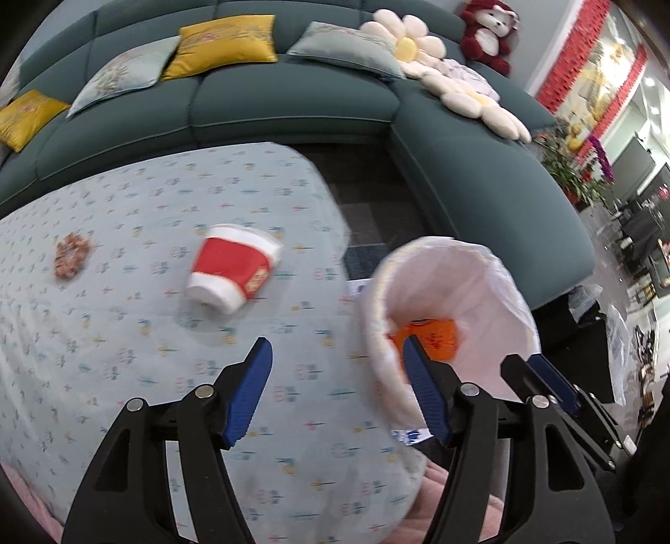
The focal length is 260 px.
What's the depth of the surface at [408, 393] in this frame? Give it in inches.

8.1 inches

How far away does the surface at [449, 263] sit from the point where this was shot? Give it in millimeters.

348 millimeters

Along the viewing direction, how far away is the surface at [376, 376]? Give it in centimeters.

24.1 centimeters

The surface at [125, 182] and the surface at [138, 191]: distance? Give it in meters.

0.047 meters

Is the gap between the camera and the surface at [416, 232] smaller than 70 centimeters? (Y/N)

N

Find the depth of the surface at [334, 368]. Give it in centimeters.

23.8 centimeters

